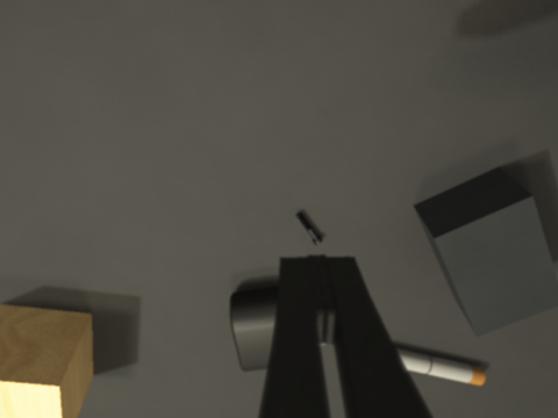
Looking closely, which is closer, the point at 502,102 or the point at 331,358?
the point at 502,102

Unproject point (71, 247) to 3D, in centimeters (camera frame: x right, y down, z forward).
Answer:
(-10.2, 1.9, 22.6)

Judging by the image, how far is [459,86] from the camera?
0.197 meters

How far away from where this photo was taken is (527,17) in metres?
0.185

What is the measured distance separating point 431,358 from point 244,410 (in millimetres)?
118

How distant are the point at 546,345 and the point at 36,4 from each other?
0.309 metres

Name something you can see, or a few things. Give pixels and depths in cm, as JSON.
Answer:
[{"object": "block", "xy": [492, 250], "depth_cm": 20.3}, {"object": "bolt", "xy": [309, 229], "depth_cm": 22.4}, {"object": "pen", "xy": [442, 367], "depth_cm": 26.6}, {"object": "cube", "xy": [24, 366], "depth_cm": 21.1}, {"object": "plug", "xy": [254, 325], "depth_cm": 22.4}]

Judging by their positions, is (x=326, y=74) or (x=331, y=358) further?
(x=331, y=358)

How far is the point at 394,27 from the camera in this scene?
0.605ft

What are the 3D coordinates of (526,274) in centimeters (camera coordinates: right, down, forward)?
(11.0, 2.9, 21.0)

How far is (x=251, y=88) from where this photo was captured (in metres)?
0.193

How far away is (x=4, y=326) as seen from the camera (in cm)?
22.8

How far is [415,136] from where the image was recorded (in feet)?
0.679

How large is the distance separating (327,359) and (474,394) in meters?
0.100

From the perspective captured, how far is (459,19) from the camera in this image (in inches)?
7.25

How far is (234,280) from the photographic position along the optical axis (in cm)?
24.1

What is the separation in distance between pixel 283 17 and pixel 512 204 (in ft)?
0.390
